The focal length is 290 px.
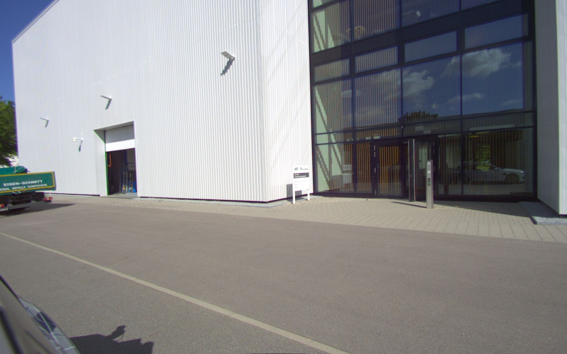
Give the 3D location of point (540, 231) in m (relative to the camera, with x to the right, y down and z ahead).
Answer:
(5.22, 1.08, 5.89)

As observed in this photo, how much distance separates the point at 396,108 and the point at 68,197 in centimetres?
2233

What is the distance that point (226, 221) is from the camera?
27.9 ft

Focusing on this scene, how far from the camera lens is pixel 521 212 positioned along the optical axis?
7.94 meters

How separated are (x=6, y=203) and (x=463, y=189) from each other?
18402 mm

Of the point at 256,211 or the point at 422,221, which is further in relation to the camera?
the point at 256,211

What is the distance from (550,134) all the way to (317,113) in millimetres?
8729

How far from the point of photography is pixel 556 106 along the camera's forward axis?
24.3 ft

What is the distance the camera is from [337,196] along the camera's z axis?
13.9 m

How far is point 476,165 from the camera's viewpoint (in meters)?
10.7

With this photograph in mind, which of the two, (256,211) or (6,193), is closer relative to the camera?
(256,211)

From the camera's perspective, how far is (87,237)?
7.45m

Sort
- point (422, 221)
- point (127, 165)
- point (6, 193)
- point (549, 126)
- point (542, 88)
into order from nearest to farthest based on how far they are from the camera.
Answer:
point (422, 221)
point (549, 126)
point (542, 88)
point (6, 193)
point (127, 165)

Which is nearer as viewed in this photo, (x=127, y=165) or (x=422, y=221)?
(x=422, y=221)

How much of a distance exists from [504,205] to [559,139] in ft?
9.32

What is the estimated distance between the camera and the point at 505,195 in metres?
12.5

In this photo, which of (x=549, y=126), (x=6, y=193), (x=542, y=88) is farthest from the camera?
(x=6, y=193)

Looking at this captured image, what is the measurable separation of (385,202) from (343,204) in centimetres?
157

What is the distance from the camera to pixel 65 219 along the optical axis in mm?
10761

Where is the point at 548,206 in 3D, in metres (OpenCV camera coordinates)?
(7.73, 0.86, 8.47)

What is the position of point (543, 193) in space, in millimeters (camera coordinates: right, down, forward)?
(8410, 536, 9372)

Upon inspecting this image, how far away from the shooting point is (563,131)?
21.7 ft

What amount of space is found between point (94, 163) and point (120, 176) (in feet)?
12.9
